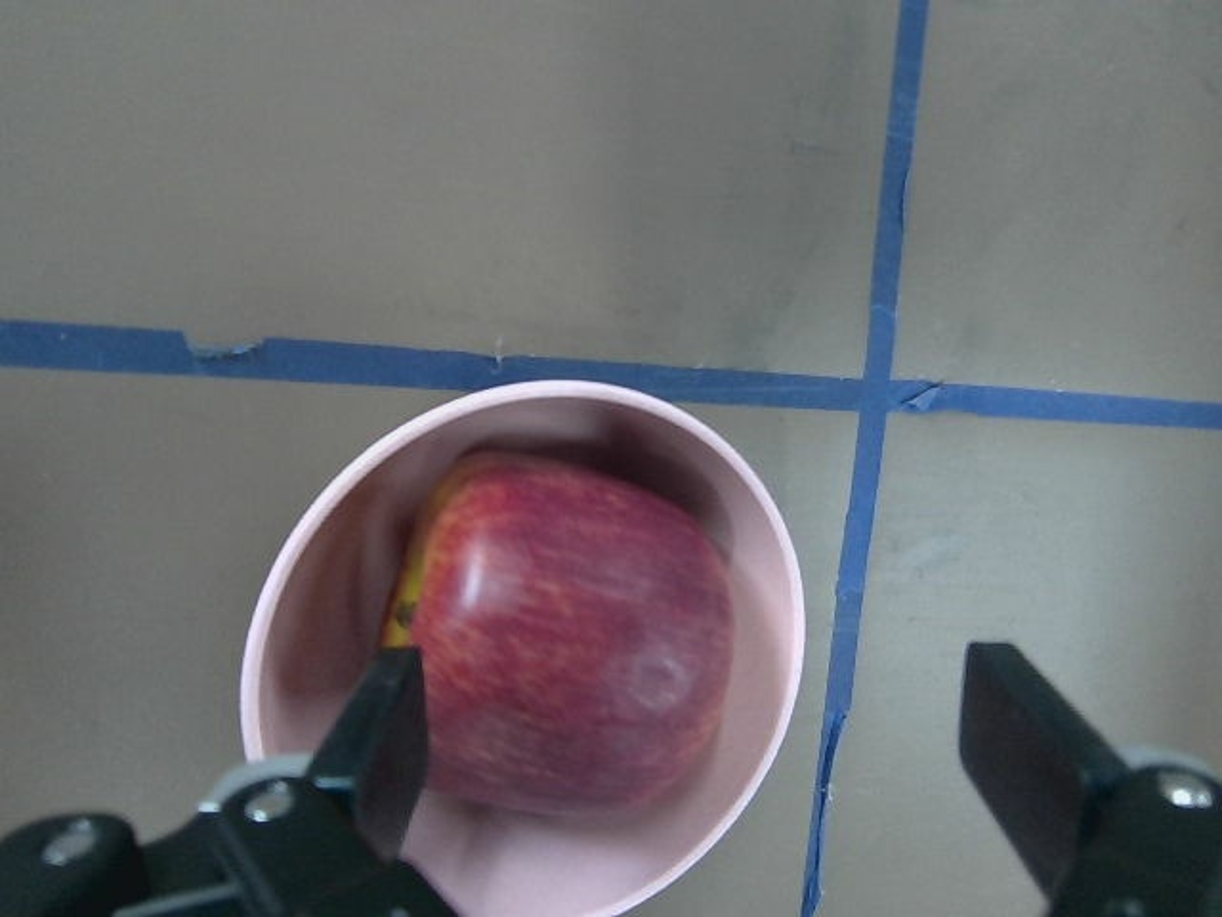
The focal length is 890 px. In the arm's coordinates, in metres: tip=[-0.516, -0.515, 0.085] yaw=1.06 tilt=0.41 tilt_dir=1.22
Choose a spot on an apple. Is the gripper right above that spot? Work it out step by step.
Apple: at (562, 597)
Where the gripper would land: (639, 630)
Gap right in the picture ~ -0.016 m
Gap up in the picture ~ 0.010 m
Picture right, in the arm's axes = (cos(yaw), sin(yaw)) = (cos(1.06), sin(1.06)) = (0.489, 0.872)
Picture up, in the arm's axes = (-sin(yaw), cos(yaw)) = (-0.872, 0.489)
Move = gap right * picture right + gap up * picture up = -0.016 * (0.489, 0.872) + 0.010 * (-0.872, 0.489) = (-0.017, -0.009) m
New position = tip + move = (-0.516, -0.515) + (-0.017, -0.009) = (-0.533, -0.524) m
Distance to move = sqrt((-0.017)**2 + (-0.009)**2) = 0.019 m
Lined up (within 0.02 m)? 0.019 < 0.02, so yes
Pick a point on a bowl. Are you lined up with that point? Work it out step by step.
Bowl: at (499, 860)
Where the gripper would land: (639, 630)
Gap right in the picture ~ -0.025 m
Gap up in the picture ~ -0.058 m
Picture right, in the arm's axes = (cos(yaw), sin(yaw)) = (cos(1.06), sin(1.06)) = (0.489, 0.872)
Picture up, in the arm's axes = (-sin(yaw), cos(yaw)) = (-0.872, 0.489)
Move = gap right * picture right + gap up * picture up = -0.025 * (0.489, 0.872) + (-0.058) * (-0.872, 0.489) = (0.038, -0.050) m
New position = tip + move = (-0.516, -0.515) + (0.038, -0.050) = (-0.478, -0.565) m
Distance to move = sqrt(0.038**2 + (-0.050)**2) = 0.063 m
Lined up (within 0.02 m)? 0.063 >= 0.02, so no
